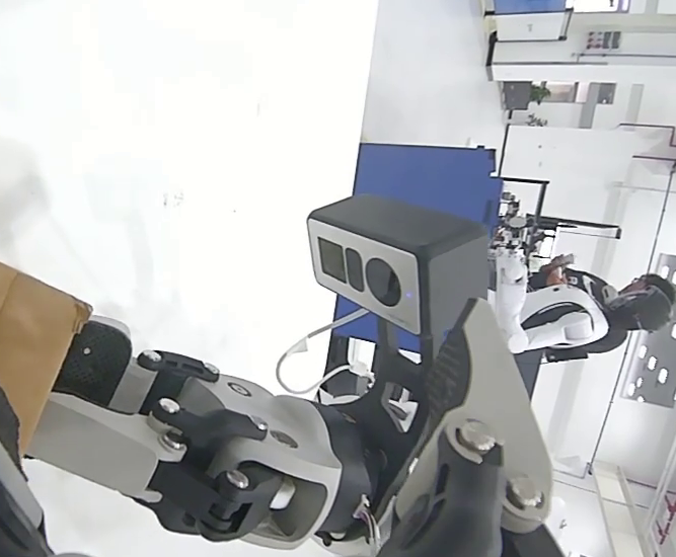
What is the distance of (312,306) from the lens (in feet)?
2.103

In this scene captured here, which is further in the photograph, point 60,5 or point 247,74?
point 247,74

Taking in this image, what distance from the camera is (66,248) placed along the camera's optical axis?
0.789ft

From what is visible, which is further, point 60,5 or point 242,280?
point 242,280

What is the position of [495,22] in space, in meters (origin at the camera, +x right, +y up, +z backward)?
(1.886, 3.122, -6.475)

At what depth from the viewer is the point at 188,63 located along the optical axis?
31.6 cm

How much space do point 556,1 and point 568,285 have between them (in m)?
5.070

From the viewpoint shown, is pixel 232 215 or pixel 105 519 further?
pixel 232 215

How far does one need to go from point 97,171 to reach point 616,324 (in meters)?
2.534

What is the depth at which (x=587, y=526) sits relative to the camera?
765.6cm

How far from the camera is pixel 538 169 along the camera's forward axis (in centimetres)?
751.4

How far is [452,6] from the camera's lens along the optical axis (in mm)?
4663

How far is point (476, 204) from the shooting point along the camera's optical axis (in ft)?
4.760

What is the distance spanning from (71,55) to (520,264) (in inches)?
88.16

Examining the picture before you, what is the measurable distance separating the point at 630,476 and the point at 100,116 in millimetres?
9223

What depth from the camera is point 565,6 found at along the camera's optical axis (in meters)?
6.108

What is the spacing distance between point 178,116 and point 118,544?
1.054 ft

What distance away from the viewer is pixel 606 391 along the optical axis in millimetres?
7785

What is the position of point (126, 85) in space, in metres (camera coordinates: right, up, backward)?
(-0.121, 0.114, -0.264)

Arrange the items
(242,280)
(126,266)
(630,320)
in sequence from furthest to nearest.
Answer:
(630,320) > (242,280) > (126,266)

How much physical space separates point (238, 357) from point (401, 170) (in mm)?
1153

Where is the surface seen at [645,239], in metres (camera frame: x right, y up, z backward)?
(4.004, 0.519, -7.444)

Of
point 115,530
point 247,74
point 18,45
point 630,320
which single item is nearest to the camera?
point 18,45
